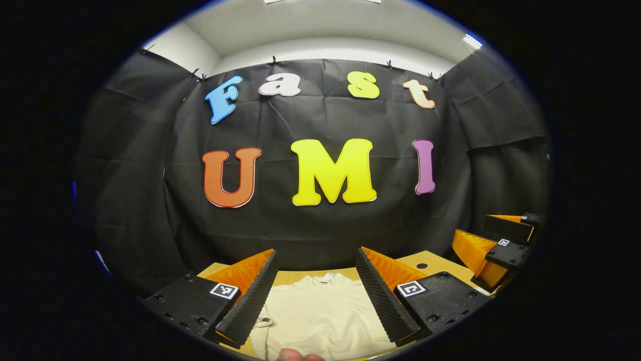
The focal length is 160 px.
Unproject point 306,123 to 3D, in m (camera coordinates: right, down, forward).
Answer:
(-0.053, -0.285, 0.622)

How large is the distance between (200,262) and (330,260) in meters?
0.681

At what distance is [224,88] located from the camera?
0.612 metres

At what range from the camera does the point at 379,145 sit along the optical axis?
624 mm

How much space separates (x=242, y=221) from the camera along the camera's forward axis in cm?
59.2

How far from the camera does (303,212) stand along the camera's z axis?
1.972 ft

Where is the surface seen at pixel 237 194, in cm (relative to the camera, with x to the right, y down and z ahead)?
(-33.6, 4.8, 60.0)

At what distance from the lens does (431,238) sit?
2.016 ft

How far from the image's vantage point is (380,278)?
0.274 feet

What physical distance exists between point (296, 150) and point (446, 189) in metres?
0.753

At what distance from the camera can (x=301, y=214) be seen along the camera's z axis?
601mm

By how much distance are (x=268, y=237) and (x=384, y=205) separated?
0.497 meters

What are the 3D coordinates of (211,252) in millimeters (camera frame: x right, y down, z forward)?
(-524, 378, 584)

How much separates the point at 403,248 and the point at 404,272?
0.673m

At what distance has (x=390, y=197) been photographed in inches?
24.23

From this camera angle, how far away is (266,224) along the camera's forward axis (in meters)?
0.596

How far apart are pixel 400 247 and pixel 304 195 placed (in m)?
0.511

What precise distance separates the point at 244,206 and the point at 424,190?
0.784 metres
